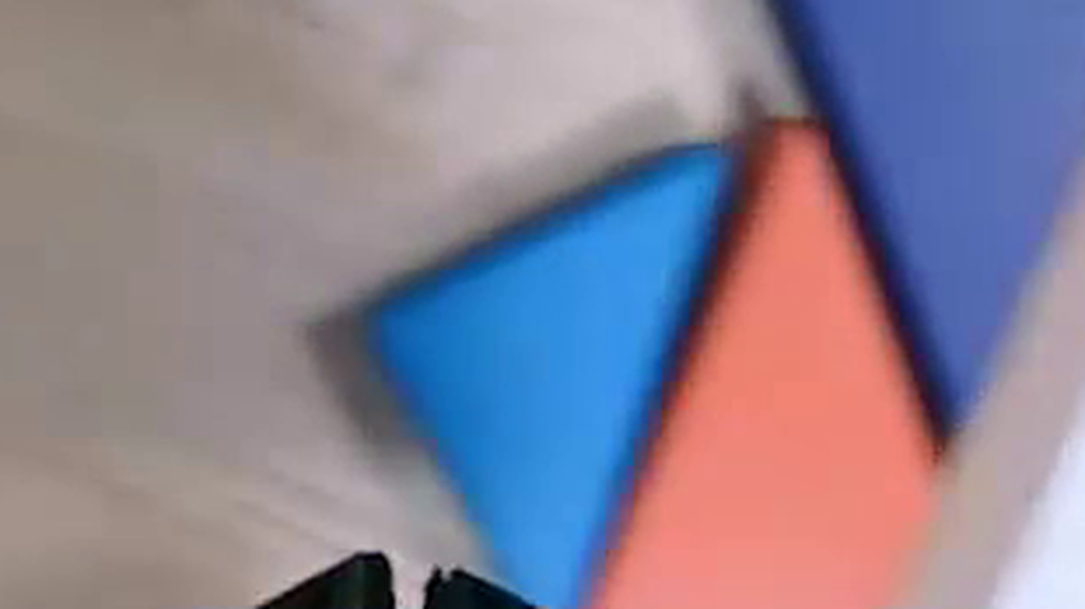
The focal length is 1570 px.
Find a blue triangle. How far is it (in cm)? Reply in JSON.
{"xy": [526, 355], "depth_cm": 13.2}
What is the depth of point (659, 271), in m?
0.133
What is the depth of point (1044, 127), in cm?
13.4
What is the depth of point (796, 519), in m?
0.137
